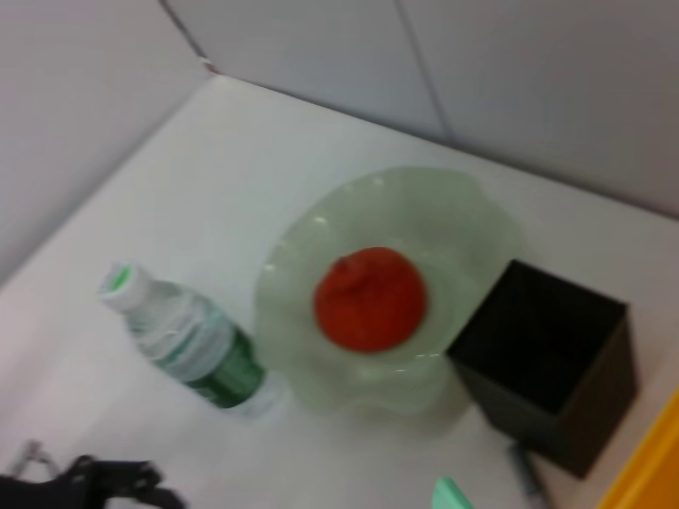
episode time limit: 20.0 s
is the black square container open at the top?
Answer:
Yes, its top is open.
What's the range from the camera to the bottle at (186, 339)? Use inches. Round it. Answer in JSON.
Answer:
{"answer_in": 18}
So how far away from us is the surface at (338, 440) in this picture? Use inches. Round it. Answer in JSON.
Answer:
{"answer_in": 19}
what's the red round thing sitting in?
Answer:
It's sitting in a pale green dish with a wavy rim.
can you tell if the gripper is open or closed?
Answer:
No, not enough of the gripper is clearly visible to tell if it's open or closed.
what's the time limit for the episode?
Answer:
20.0 s
